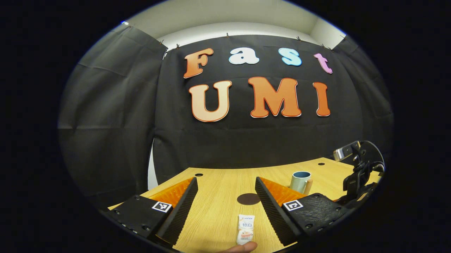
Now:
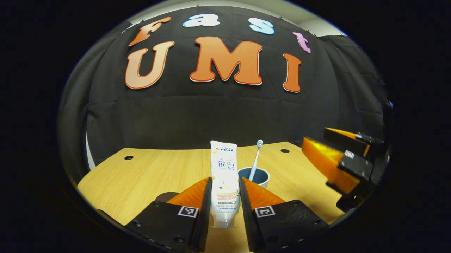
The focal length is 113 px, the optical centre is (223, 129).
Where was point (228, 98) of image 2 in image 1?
[279, 129]
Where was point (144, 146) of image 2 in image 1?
[210, 166]
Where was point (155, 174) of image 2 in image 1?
[228, 186]
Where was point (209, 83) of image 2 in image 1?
[264, 118]
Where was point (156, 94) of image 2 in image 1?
[225, 127]
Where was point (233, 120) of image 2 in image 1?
[283, 145]
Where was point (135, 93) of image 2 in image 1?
[203, 124]
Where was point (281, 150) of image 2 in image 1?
[318, 164]
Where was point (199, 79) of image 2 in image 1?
[258, 116]
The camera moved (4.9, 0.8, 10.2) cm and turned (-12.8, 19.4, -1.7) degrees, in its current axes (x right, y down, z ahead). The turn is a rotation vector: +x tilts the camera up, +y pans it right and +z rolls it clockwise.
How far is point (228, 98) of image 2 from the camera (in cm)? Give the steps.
Match in image 1: (279, 129)
Lens distortion: too large to triangulate
Depth by eye ~ 26.5 cm
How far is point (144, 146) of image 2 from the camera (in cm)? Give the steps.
Match in image 1: (210, 166)
Lens distortion: too large to triangulate
Depth by eye ~ 26.0 cm
